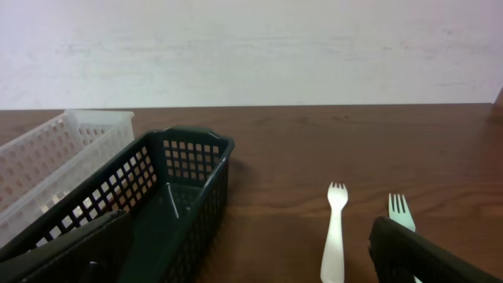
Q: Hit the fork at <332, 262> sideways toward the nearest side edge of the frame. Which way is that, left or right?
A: right
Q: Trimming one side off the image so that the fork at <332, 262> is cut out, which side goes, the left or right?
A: right
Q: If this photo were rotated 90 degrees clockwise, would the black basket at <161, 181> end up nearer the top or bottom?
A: top
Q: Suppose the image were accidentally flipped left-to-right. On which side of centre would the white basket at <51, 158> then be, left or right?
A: right
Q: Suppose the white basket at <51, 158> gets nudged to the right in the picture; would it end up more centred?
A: yes
